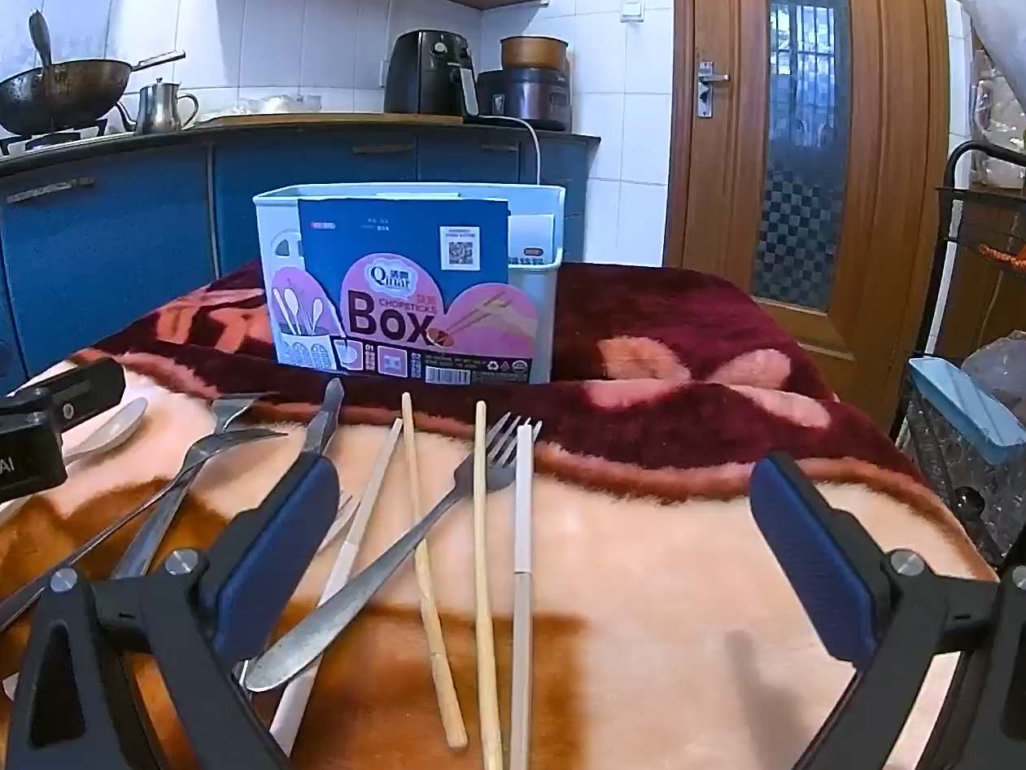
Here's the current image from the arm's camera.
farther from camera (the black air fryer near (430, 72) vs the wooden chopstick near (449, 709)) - the black air fryer
